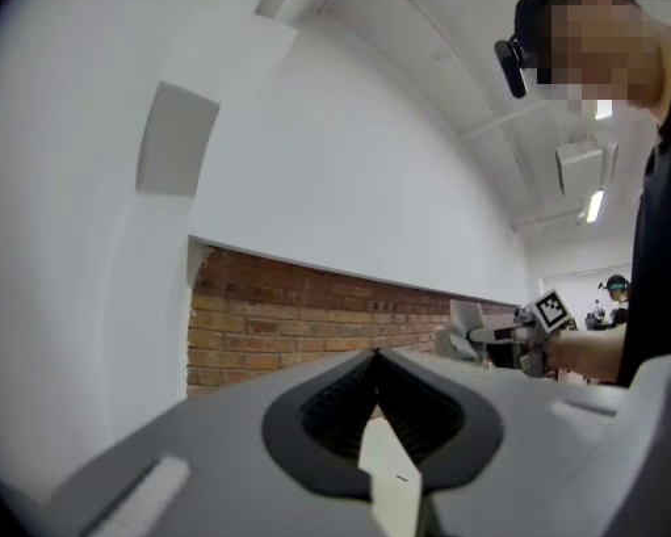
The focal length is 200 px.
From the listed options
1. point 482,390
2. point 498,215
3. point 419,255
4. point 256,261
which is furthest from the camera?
point 498,215

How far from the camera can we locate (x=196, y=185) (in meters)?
0.390

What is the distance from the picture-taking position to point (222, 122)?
47.9 cm

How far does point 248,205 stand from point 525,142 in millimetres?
2906

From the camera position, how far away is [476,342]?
1.010 ft

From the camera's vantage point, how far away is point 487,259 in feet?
4.898

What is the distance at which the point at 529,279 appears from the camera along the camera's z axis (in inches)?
117.71

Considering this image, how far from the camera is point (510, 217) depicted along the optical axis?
249.8 cm

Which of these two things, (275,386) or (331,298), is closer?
(275,386)

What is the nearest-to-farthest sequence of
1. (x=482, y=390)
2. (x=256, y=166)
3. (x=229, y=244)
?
1. (x=482, y=390)
2. (x=229, y=244)
3. (x=256, y=166)

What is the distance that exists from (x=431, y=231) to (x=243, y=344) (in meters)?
1.008

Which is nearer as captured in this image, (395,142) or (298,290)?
(298,290)

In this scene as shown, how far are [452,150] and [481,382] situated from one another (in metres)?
1.950

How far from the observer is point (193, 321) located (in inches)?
21.63

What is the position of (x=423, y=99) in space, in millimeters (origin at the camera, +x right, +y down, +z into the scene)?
(701, -1450, 1246)

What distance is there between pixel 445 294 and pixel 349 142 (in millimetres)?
1140

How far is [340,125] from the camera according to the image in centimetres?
72.5

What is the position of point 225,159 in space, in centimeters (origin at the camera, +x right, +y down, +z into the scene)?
(-32.0, -30.0, 49.1)

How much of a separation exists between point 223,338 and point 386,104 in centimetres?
139.1

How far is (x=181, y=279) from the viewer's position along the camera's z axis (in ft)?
1.563

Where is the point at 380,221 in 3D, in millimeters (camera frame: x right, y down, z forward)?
(181, -195, 783)

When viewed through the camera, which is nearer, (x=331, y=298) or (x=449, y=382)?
(x=449, y=382)

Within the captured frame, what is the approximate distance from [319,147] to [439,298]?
3.727 feet
